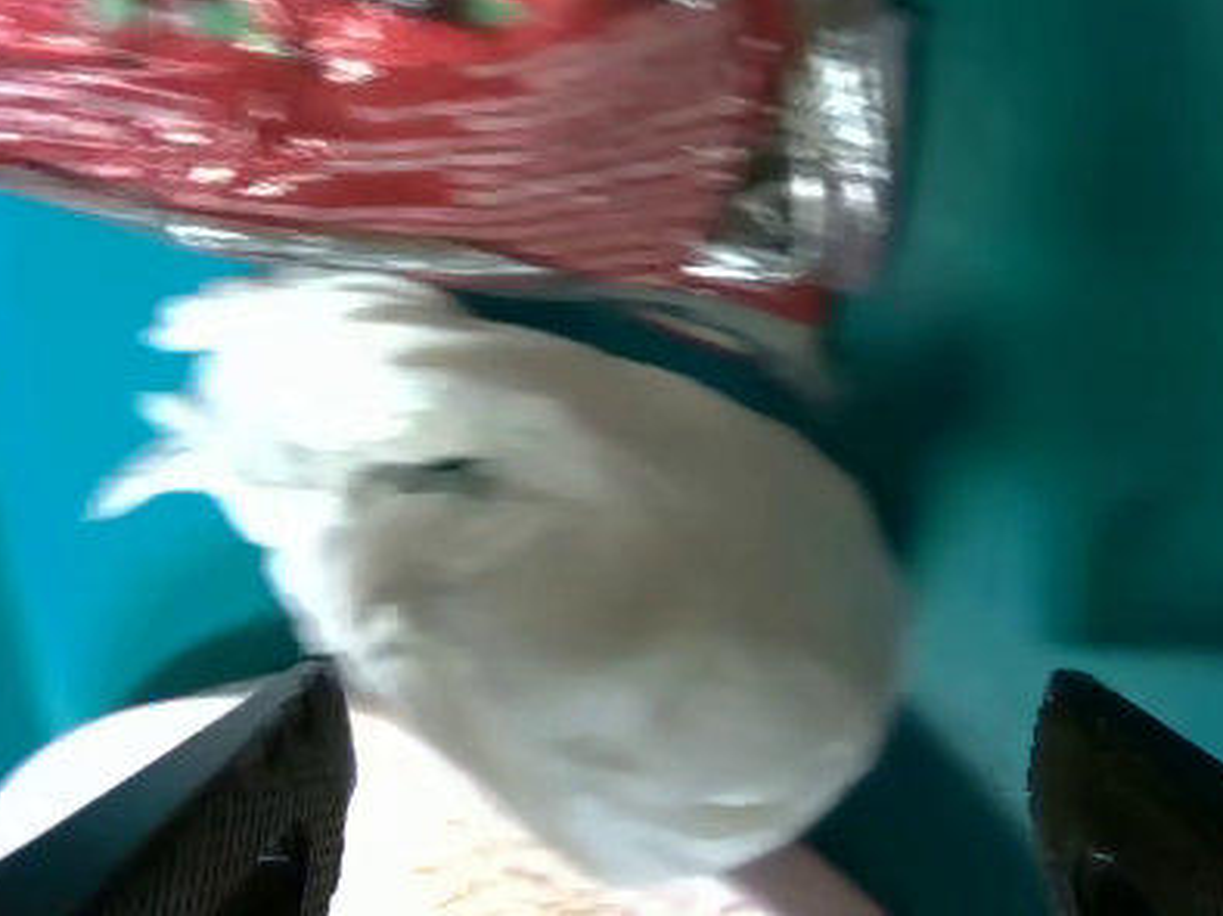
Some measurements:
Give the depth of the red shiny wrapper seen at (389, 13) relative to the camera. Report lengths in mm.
94 millimetres

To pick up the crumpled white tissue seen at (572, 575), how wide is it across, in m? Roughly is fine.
0.04 metres

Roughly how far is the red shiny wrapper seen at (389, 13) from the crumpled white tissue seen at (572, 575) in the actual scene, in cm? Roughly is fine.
6 centimetres

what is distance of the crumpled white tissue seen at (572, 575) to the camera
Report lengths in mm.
92 millimetres

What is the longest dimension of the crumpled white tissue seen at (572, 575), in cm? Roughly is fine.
8 centimetres

